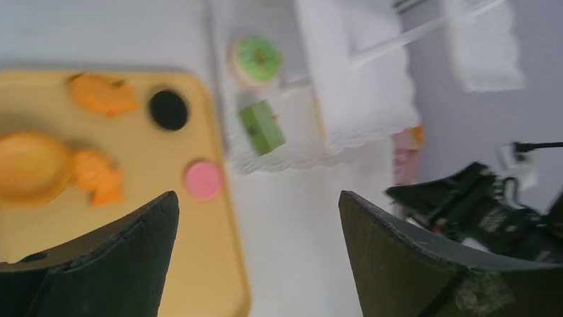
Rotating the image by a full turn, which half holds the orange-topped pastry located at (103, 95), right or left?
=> Left
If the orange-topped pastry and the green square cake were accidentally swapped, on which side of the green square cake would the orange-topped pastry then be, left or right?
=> Right
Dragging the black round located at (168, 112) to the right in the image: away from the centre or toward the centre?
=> Toward the centre
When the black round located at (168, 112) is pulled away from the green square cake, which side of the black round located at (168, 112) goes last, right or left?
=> Right
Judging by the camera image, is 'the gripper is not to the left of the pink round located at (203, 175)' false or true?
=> True
